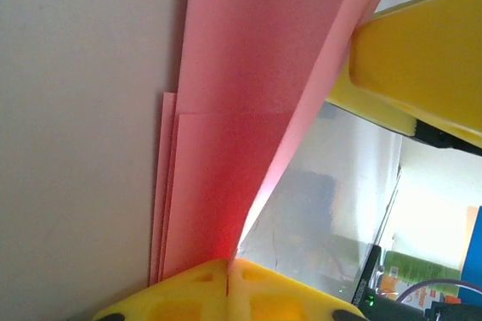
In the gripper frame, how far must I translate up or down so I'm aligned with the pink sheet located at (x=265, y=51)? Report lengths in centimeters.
Up 5.9 centimeters.
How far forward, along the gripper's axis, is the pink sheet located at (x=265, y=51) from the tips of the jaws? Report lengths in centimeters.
1.2 centimeters.
